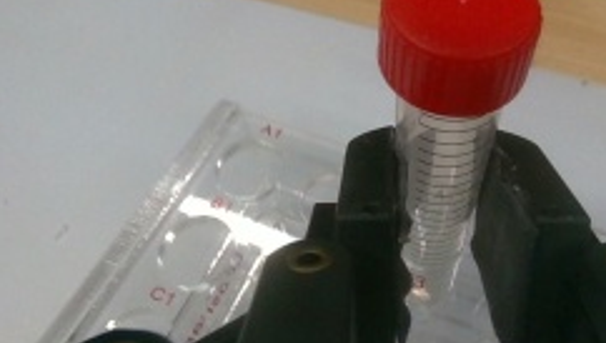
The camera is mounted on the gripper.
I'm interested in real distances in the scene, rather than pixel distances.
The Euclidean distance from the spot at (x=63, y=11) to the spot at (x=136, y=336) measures 10.7 inches.
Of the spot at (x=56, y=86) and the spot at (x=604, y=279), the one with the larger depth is the spot at (x=56, y=86).
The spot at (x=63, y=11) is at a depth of 11.6 inches.
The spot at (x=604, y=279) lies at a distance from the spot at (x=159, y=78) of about 9.0 inches.
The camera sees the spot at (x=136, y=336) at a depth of 2.6 inches.
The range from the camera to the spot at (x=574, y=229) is 2.7 inches.
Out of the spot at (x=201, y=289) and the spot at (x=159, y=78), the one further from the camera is the spot at (x=159, y=78).
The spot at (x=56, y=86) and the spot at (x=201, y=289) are 5.1 inches apart.
